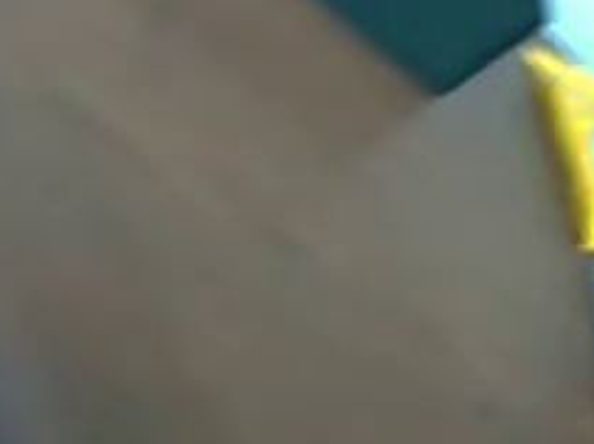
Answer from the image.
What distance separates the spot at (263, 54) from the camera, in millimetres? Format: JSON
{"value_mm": 406}
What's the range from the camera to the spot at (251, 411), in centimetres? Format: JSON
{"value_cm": 30.9}
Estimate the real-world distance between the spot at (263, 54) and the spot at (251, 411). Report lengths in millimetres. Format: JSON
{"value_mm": 166}
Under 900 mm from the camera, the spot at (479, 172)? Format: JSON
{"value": true}
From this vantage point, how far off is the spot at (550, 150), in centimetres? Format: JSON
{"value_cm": 57.1}
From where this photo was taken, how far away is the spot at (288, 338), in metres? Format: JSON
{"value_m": 0.337}
